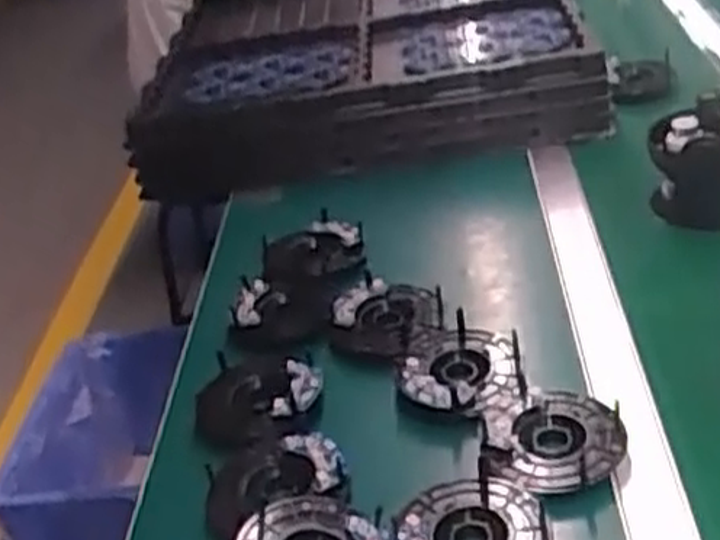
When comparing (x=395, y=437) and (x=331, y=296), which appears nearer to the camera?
(x=395, y=437)

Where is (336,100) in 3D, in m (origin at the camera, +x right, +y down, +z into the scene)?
(-0.029, -0.204, 1.217)

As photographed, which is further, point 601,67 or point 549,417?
point 601,67

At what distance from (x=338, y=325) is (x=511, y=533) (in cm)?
28.9

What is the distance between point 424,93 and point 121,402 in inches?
38.31

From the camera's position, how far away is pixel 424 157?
3.858 ft

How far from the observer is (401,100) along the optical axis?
1.168m

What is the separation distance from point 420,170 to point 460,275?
0.695 feet

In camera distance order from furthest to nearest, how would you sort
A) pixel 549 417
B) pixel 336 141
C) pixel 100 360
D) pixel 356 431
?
pixel 100 360 > pixel 336 141 > pixel 356 431 > pixel 549 417

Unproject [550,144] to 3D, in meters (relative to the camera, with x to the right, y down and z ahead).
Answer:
(0.219, -0.144, 1.153)

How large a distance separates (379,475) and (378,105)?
20.04 inches

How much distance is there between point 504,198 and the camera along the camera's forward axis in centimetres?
107.4

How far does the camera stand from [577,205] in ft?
3.813

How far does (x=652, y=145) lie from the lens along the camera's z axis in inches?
38.47

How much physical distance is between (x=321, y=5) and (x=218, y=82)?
0.829ft

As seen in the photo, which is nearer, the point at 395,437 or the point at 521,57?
the point at 395,437

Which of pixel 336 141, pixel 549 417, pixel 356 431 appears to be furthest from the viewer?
pixel 336 141

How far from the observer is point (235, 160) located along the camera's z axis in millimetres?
1176

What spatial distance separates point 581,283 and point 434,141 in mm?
236

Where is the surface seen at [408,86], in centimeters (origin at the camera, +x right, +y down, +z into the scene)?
(5.7, -21.6, 118.0)

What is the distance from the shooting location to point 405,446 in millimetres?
806

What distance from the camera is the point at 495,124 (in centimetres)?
117.6

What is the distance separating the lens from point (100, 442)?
5.612 ft
